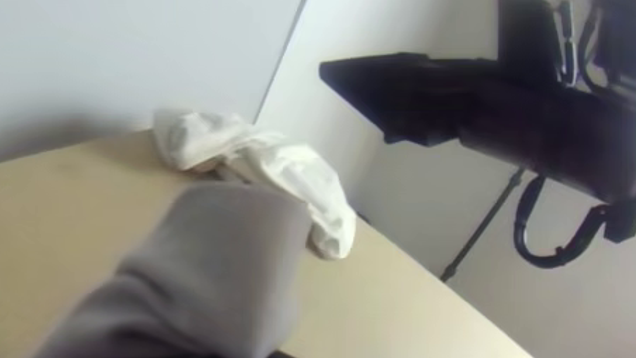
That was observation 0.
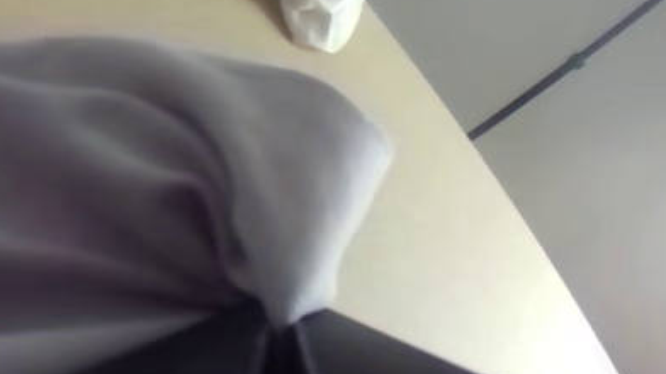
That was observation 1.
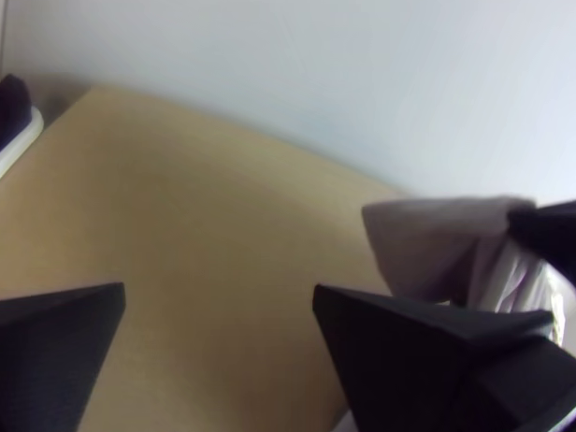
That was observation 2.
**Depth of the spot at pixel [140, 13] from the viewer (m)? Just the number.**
0.472

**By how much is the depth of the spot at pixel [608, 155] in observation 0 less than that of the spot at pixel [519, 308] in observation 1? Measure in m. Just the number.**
0.131

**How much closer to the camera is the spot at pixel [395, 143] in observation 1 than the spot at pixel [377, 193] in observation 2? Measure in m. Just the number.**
0.223

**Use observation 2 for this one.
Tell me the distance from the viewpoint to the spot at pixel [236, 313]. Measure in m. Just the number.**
0.290

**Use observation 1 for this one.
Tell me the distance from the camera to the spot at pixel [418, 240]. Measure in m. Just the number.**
0.320

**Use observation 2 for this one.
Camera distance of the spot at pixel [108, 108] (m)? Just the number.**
0.418

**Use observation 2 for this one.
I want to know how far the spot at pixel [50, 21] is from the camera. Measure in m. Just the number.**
0.448

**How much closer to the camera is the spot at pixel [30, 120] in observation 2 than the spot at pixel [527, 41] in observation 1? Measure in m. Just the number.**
1.197

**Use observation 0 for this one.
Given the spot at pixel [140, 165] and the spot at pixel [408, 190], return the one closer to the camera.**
spot at pixel [140, 165]

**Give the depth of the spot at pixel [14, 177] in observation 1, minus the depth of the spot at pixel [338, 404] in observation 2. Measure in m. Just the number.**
-0.139

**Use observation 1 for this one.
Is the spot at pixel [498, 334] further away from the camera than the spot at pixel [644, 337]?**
no

